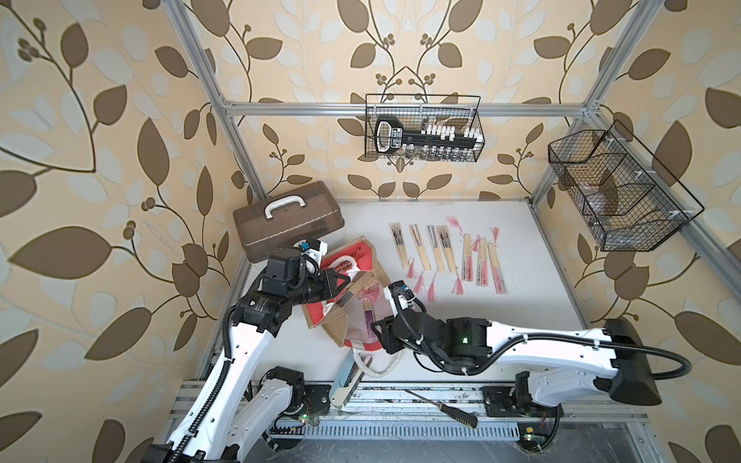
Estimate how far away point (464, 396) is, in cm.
76.1
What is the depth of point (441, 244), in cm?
107.2
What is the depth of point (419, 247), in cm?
107.1
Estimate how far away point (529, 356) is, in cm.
45.1
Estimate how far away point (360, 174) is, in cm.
116.0
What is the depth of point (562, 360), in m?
0.43
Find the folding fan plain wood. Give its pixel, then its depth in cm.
(419, 286), 96.7 cm
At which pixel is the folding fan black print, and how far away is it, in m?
(396, 227), 1.122 m
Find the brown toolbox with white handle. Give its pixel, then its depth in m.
(274, 222), 0.895 m
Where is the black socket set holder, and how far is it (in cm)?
(464, 145), 85.6 cm
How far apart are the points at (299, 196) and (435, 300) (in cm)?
56.9
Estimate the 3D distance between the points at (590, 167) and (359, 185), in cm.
80.9
